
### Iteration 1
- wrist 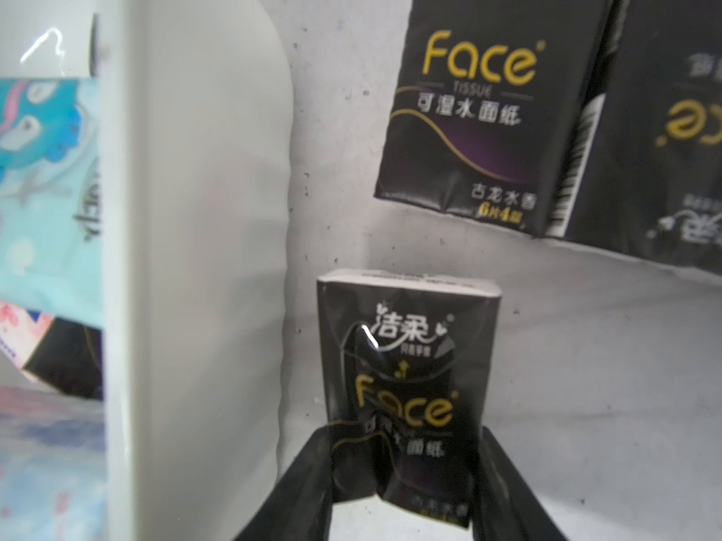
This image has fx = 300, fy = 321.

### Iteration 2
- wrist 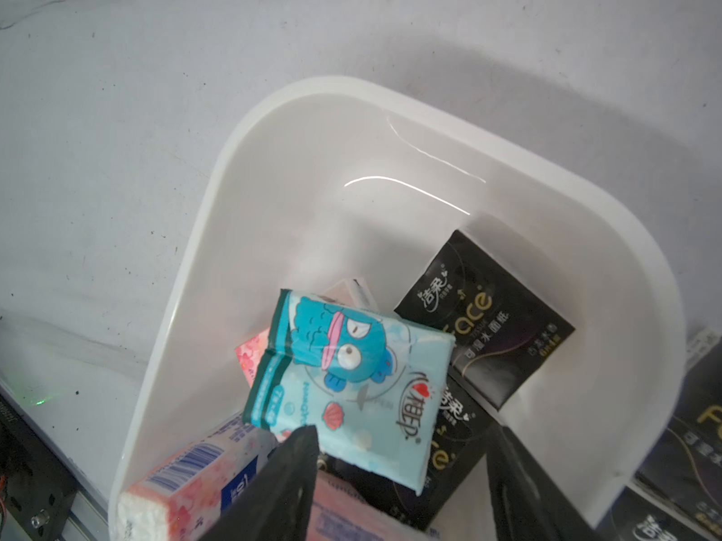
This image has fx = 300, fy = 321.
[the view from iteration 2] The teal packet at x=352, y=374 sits 0.106 m from the camera.
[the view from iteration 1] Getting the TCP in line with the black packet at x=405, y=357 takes 0.000 m left and 0.036 m up.
